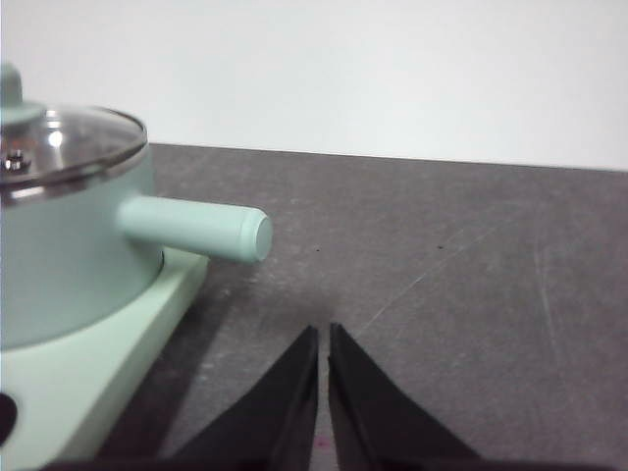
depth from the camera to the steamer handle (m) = 0.244
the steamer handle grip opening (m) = 0.029
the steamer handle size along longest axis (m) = 0.089
